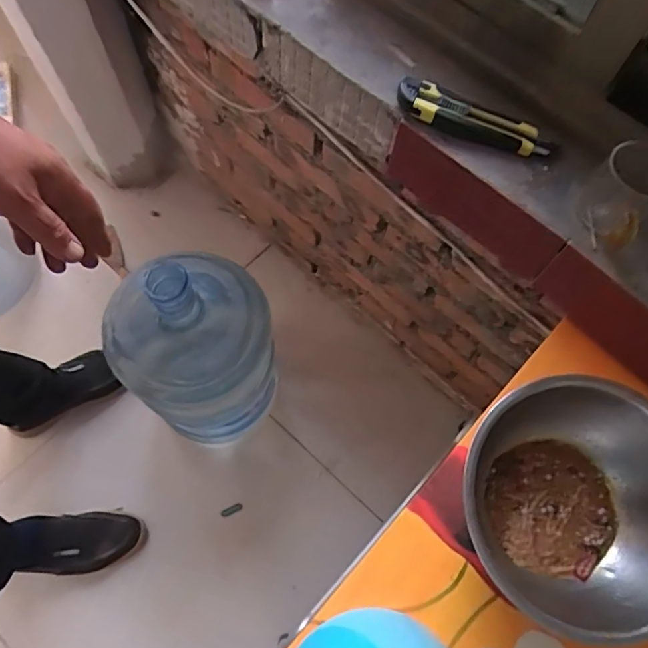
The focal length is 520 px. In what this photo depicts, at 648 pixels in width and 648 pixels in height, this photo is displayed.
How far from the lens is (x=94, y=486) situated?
95.4 cm

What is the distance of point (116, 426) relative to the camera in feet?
3.281

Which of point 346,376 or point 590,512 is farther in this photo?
point 346,376

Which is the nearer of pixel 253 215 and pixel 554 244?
pixel 554 244

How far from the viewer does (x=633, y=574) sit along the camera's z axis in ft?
1.382

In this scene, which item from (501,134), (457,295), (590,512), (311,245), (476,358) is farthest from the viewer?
(311,245)

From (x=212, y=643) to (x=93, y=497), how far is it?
0.344m

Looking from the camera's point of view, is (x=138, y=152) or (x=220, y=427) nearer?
(x=220, y=427)

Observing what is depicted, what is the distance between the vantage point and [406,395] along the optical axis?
1060mm

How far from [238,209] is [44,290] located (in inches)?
18.55

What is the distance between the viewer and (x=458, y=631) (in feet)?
1.389

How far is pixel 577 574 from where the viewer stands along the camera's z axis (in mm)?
444

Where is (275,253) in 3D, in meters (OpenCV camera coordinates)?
(-0.110, -0.155, 1.170)

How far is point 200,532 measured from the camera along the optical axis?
946 millimetres

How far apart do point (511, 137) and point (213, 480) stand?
2.560 ft

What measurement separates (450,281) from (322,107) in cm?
33.4

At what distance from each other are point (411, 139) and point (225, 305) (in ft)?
1.159

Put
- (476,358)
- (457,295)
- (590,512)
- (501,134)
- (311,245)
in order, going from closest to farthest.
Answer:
(590,512) < (501,134) < (457,295) < (476,358) < (311,245)

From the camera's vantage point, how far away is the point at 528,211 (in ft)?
1.606

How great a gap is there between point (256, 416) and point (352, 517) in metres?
0.265

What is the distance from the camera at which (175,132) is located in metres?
1.177

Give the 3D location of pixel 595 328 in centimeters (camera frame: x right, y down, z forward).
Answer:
(27.7, 0.5, 52.6)

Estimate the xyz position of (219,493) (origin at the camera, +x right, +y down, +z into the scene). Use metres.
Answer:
(-0.202, 0.328, 0.971)
